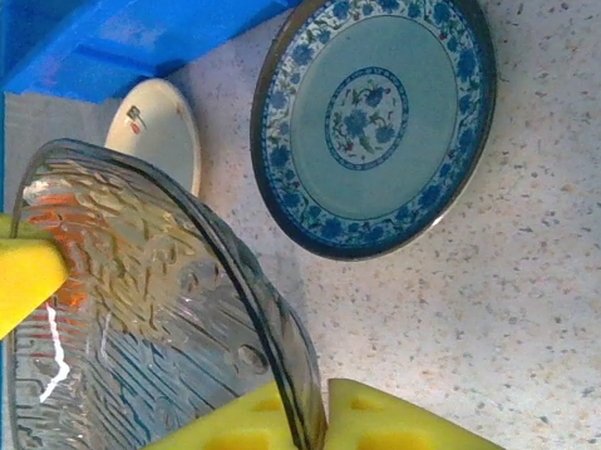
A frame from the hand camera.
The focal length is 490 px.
How much extra distance from the camera does the small marked plate at <158, 132> have compared with the spot at pixel <250, 227>? Give it in inches.

3.2 inches.

Verify: the spot at pixel <33, 128> has smaller depth from the camera than the spot at pixel <467, 334>.

No.

Check: the spot at pixel <249, 350> nearer than 9 inches to camera?

Yes.

camera to the spot at pixel <129, 3> distance pls
Give it in inches.

10.4 inches.

